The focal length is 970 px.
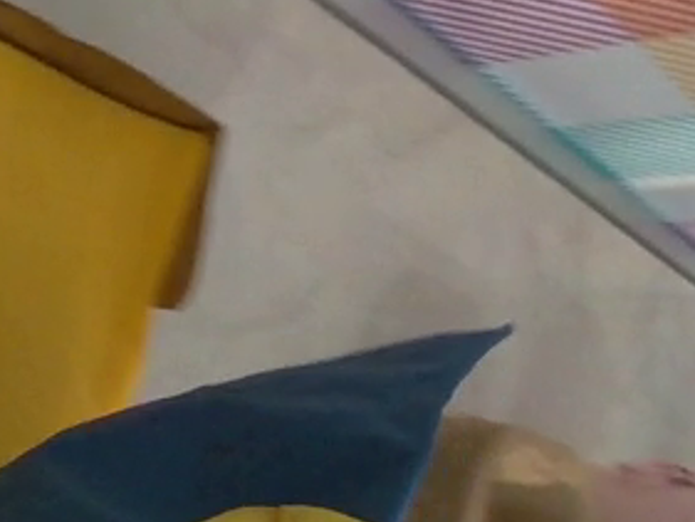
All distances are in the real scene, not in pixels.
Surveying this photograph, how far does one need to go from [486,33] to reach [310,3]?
0.123m

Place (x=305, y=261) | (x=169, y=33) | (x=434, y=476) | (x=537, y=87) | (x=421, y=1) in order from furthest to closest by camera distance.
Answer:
(x=537, y=87), (x=421, y=1), (x=305, y=261), (x=434, y=476), (x=169, y=33)

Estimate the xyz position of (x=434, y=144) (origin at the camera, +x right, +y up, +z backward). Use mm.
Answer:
(44, 60, -501)

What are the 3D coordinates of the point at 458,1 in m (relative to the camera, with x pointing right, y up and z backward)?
(0.056, 0.131, -0.485)

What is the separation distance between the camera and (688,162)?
63.0 centimetres

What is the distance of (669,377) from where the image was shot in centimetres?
71.7

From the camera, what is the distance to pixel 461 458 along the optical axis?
1.288ft

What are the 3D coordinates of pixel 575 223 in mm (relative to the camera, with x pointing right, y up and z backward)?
(139, 24, -611)

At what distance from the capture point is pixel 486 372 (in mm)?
541

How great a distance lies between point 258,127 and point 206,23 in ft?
0.162

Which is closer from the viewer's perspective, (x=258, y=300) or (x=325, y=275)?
(x=258, y=300)

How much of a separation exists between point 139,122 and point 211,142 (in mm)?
25

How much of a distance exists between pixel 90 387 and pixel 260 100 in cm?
15.2

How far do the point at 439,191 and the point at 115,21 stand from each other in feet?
0.689

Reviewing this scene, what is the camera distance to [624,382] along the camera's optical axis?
0.666 m

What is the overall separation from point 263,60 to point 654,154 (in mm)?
318

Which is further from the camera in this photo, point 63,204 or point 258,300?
point 258,300

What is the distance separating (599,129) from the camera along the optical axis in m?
0.608

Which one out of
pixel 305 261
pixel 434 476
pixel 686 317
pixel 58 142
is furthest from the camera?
pixel 686 317

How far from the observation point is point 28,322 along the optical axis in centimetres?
29.4

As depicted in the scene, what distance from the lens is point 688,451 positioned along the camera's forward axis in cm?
74.4

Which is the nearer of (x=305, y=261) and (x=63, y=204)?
(x=63, y=204)

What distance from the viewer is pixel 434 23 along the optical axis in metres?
0.513
